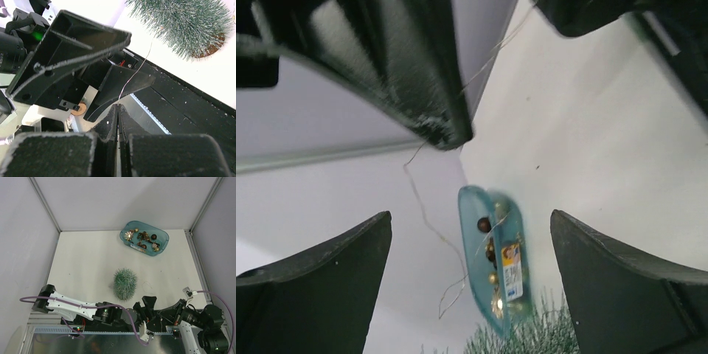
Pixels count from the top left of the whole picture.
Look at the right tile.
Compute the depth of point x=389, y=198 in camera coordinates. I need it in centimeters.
92.8 cm
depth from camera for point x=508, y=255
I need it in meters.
0.642 m
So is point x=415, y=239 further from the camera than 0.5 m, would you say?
yep
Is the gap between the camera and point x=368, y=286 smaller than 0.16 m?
yep
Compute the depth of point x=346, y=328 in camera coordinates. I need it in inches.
3.7 in
